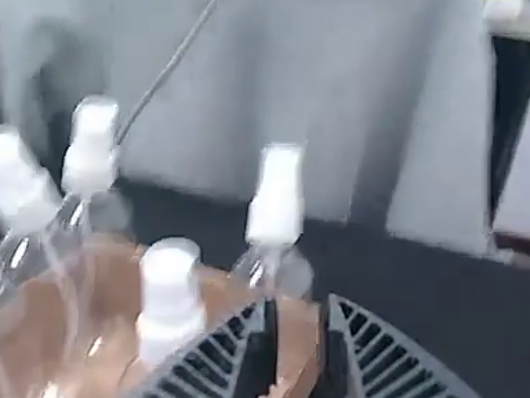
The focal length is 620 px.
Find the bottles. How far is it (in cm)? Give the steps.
Pixel: (171, 281)
Endpoints: (142, 310), (205, 319)
Span in the image = sqrt((205 - 142)^2 + (319 - 310)^2) = 64 px
True span ≈ 2.3 cm
Distance = focal length * true span / span in the image = 620 * 2.3 / 64 = 22.3 cm
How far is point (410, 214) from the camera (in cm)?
64.8
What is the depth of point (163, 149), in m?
0.668
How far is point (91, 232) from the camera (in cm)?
31.3
